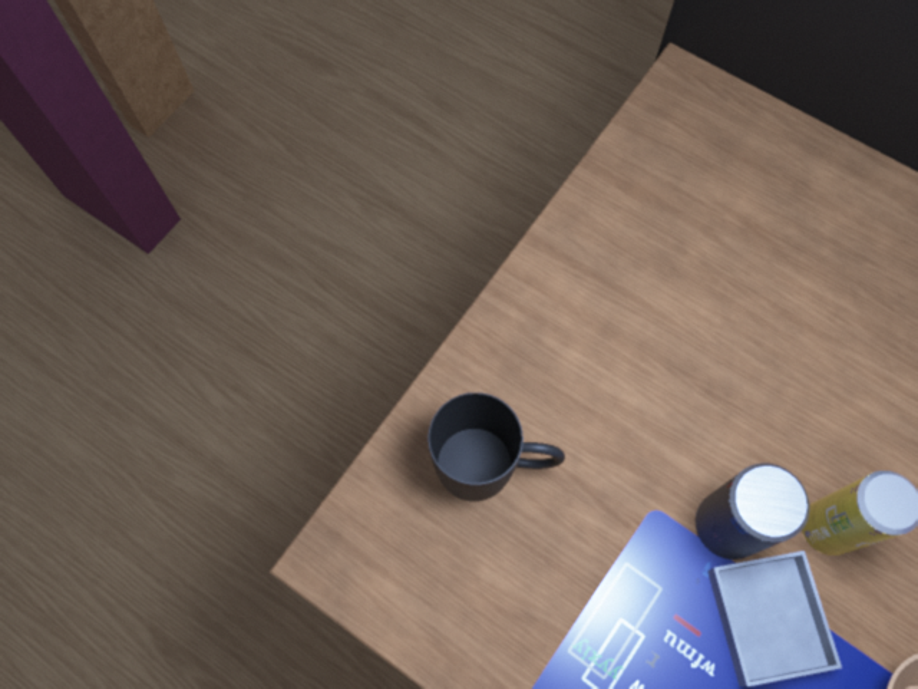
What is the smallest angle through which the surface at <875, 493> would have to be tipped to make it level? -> about 0 degrees
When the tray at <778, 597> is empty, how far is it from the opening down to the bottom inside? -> about 2 centimeters
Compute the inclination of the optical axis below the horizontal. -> about 69 degrees
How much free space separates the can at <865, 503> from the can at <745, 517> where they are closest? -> about 4 centimeters
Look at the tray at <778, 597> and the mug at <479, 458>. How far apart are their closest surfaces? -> about 17 centimeters
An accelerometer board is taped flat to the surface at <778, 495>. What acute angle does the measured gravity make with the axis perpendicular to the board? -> about 0 degrees
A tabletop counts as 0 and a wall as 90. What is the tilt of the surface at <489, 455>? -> about 0 degrees
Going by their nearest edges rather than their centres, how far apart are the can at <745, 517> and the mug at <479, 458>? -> about 14 centimeters
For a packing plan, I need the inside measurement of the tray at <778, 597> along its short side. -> about 8 centimeters
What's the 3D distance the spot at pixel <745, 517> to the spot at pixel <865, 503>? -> about 10 centimeters
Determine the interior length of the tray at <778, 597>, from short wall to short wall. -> about 10 centimeters
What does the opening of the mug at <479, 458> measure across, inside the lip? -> about 8 centimeters
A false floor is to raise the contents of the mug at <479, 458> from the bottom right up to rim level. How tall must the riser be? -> about 10 centimeters
